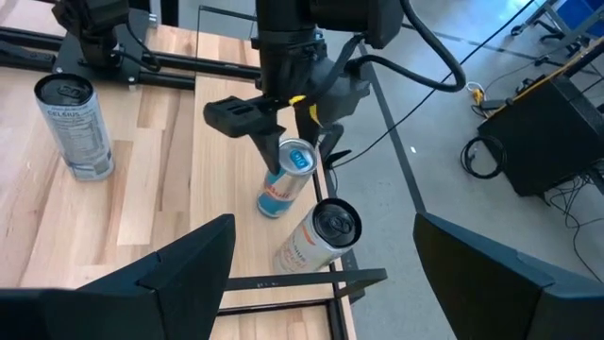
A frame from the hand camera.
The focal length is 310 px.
Prompt: would 60 cm of forward travel leave the gripper short of the slim blue-and-silver can at (x=285, y=179)
Options: Yes | No
Response: No

Prompt: aligned with the slim blue-and-silver can at (x=285, y=179) within 3.8 cm?
Options: Yes | No
Response: No

